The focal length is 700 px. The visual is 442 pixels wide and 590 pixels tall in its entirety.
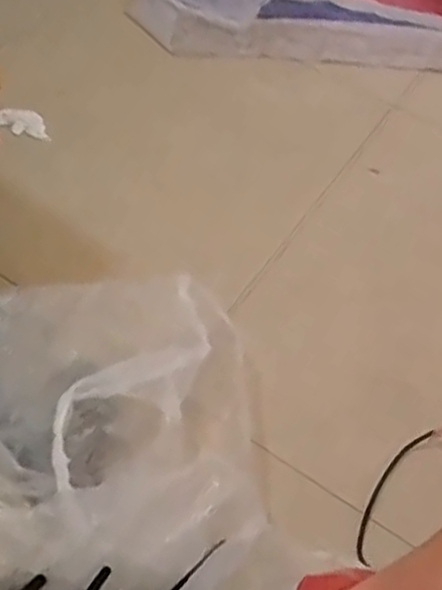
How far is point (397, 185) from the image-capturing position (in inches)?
40.47

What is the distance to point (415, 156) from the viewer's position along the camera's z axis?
3.506ft

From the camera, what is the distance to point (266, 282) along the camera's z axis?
3.051ft

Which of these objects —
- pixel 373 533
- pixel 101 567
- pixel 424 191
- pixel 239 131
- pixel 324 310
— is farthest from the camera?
pixel 239 131

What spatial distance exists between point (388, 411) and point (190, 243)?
44.9 cm

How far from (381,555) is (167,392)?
275 mm

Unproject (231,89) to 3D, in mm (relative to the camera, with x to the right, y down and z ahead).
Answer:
(17, -343, 1141)

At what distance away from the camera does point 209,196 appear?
1.136 meters

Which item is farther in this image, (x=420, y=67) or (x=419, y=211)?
(x=420, y=67)

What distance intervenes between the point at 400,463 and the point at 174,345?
0.935 feet

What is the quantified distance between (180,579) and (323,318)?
380 millimetres

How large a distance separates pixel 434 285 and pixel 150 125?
53.0 cm

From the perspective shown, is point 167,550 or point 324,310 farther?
point 324,310

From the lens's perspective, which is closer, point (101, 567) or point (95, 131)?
point (101, 567)

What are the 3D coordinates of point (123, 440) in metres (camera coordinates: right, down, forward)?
(-0.105, 0.156, 0.770)

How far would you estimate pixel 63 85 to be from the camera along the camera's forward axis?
3.724ft

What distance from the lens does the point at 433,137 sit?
3.528 ft

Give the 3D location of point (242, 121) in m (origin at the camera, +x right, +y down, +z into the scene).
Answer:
(0.035, -0.286, 1.130)

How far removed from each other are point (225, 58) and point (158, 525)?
782 millimetres

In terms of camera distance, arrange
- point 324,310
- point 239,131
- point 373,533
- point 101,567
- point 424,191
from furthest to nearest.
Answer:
point 239,131
point 424,191
point 324,310
point 373,533
point 101,567

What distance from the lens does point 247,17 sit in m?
1.168

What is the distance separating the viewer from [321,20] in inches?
47.92

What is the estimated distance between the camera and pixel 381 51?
3.861 ft
